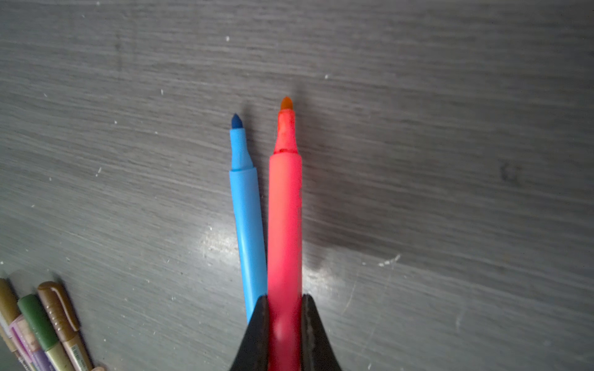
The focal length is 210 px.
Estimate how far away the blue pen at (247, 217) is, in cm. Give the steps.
True size ≈ 1.4 cm
Edges: (235, 219), (261, 216)
Size in the image = √((261 − 235)² + (219 − 216)²) = 26 px
Distance = focal length × true size ÷ size in the image = 210 × 1.4 ÷ 26 = 11.3 cm
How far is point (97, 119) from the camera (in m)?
0.146
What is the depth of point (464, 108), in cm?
8.6
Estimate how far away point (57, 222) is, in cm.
18.7
